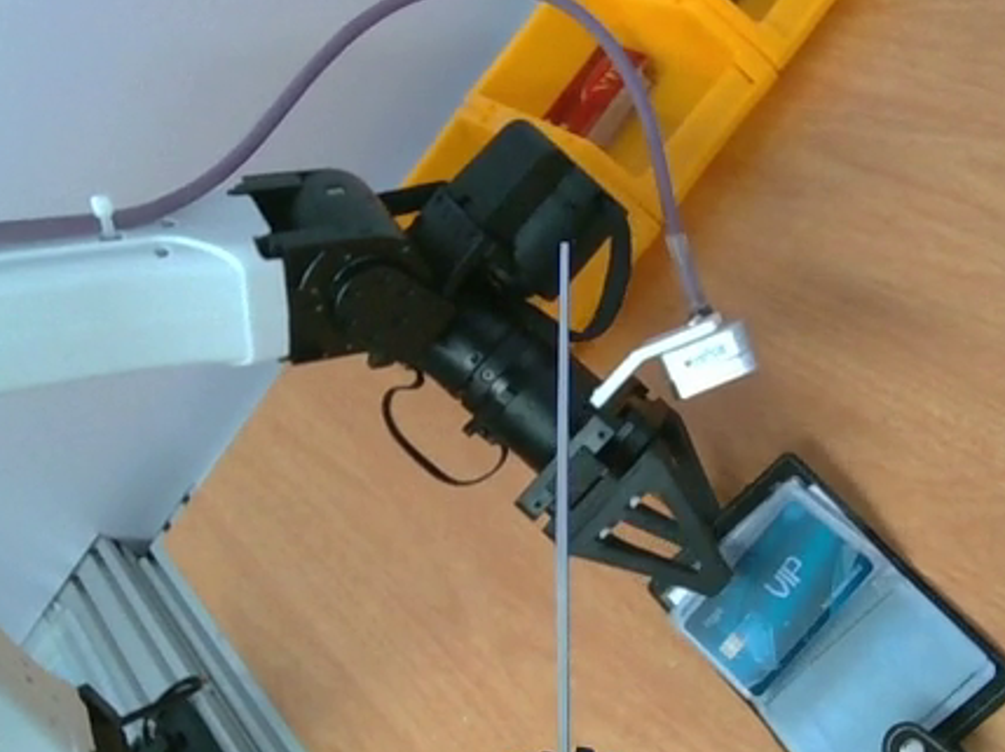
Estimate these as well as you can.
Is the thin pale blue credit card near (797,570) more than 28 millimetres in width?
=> yes
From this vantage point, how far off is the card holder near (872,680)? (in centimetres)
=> 42.7 centimetres
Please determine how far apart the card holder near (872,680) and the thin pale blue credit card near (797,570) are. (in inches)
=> 2.5 inches
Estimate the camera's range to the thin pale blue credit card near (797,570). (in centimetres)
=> 46.2 centimetres
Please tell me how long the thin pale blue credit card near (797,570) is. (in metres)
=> 0.088 metres
